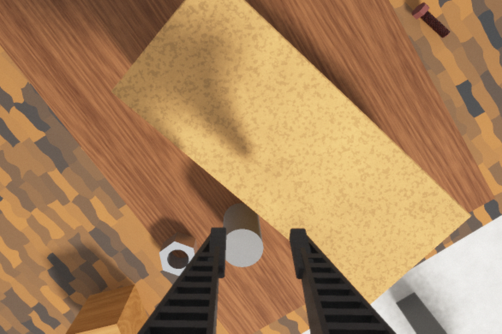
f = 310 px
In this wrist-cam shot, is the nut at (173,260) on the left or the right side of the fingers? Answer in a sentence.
From the hand's current position, the nut at (173,260) is to the left.

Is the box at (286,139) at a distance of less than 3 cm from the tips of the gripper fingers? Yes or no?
No

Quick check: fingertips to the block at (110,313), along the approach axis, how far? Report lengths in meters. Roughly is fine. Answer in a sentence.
Moving straight along its axis, the tool tip reaches the level of the block at (110,313) after 0.03 m.

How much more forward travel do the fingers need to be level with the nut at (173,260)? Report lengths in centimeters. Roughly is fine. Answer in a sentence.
Ignoring sideways offset, the nut at (173,260) is ahead of the fingertips along the tool axis by 6 cm.

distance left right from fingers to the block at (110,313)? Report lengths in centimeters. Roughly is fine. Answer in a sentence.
Lining my fingers up with the block at (110,313) takes a sideways move of 10 cm left.

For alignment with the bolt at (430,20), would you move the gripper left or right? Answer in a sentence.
Relative to the gripper, the bolt at (430,20) is on the right.

